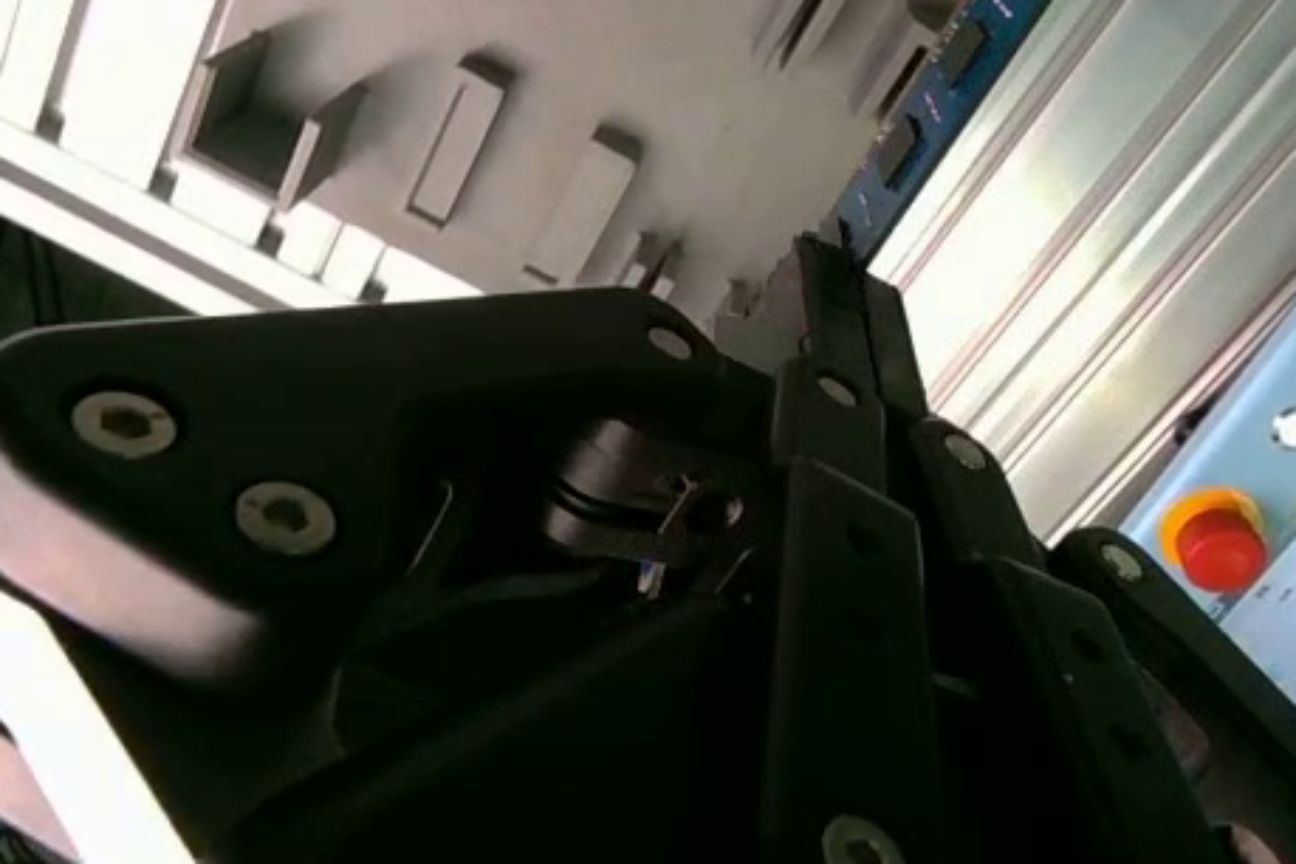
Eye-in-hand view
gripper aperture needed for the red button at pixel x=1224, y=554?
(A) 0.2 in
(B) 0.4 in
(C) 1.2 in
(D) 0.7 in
(C) 1.2 in
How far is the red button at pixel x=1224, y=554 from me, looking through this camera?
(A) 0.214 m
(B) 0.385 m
(B) 0.385 m
